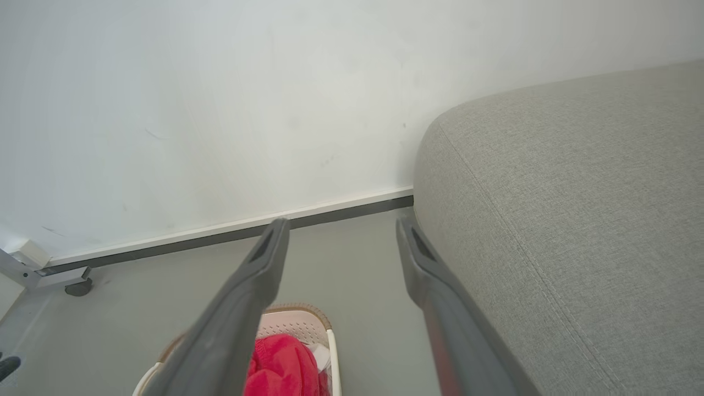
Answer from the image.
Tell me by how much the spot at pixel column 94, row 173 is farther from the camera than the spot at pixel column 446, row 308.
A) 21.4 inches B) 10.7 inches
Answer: A)
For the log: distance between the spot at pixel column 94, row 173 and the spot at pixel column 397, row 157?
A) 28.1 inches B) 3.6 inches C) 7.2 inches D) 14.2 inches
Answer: A)
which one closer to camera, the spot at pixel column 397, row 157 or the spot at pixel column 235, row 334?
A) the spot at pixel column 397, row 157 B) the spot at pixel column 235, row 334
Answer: B)
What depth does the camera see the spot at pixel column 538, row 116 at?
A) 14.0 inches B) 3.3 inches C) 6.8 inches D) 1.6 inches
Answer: A)
